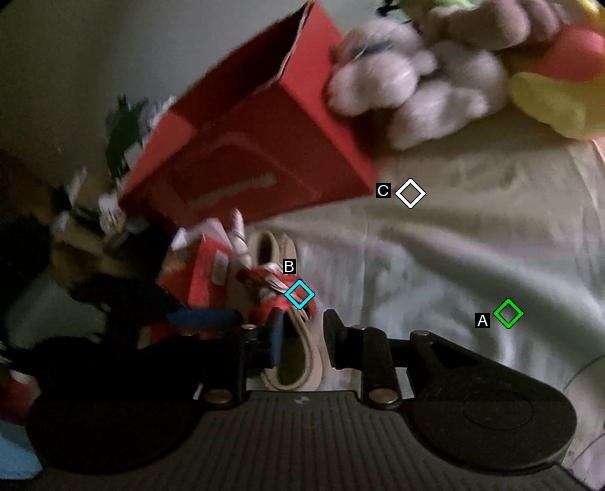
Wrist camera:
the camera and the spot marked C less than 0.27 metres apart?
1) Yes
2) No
1
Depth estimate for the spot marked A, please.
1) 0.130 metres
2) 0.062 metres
1
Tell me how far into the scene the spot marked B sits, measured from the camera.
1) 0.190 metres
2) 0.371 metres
1
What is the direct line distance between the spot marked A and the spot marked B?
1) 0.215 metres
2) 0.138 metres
2
